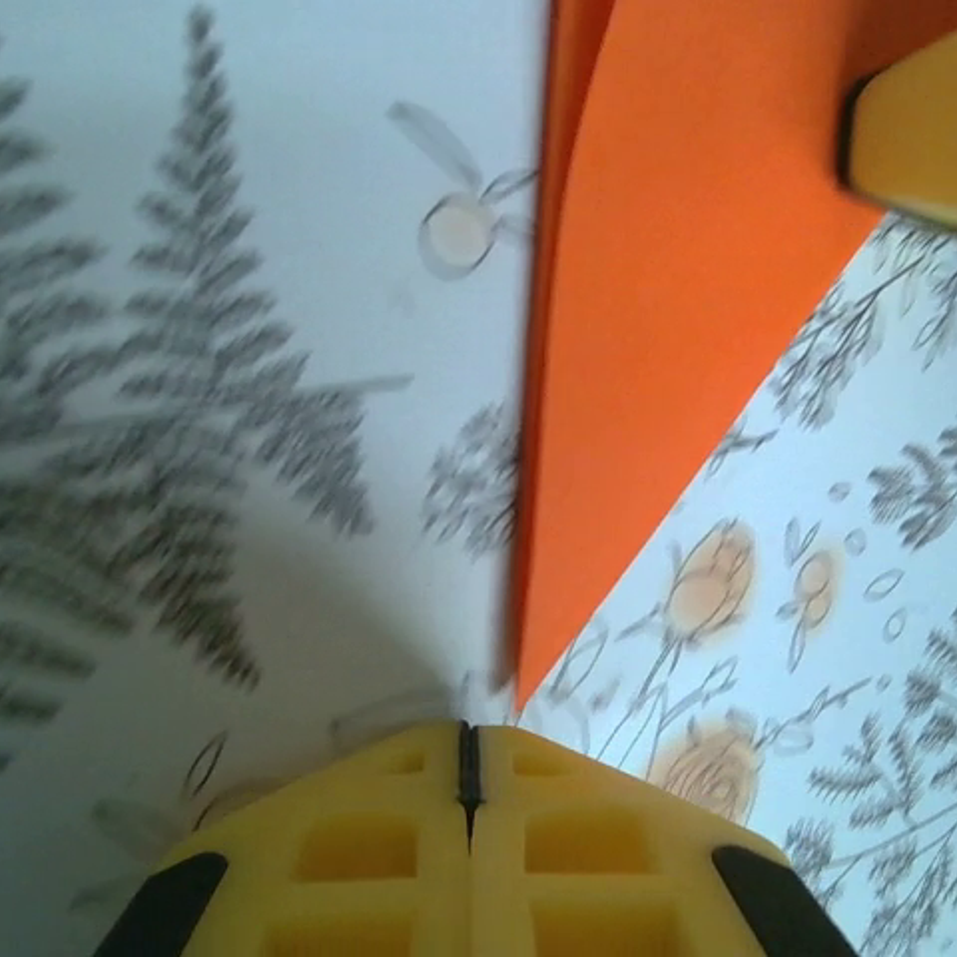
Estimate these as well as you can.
What's the move from fingertips to the orange sheet seen at (696, 220), per gripper axis?
a: 3 centimetres to the left, 6 centimetres up, 3 centimetres forward b: 3 centimetres to the left, 6 centimetres down, 3 centimetres forward c: 3 centimetres to the right, 6 centimetres down, 3 centimetres forward d: 3 centimetres to the right, 6 centimetres up, 3 centimetres forward
=> d
